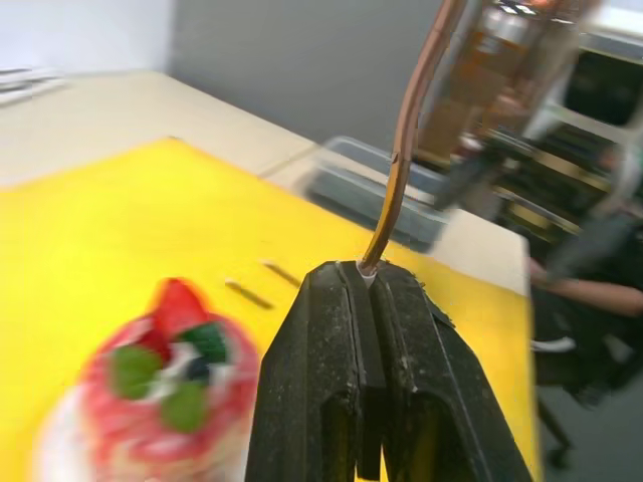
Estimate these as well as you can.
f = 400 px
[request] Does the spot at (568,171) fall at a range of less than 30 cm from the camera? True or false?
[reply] True
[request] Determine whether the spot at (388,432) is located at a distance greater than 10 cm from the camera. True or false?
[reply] False
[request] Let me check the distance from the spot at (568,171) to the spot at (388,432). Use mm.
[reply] Best guess: 193 mm.
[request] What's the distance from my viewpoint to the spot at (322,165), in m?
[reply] Roughly 0.518 m from the viewpoint.
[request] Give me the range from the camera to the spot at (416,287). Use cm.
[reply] It's about 7.5 cm away.
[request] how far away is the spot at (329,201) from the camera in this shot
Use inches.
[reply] Around 20.9 in.
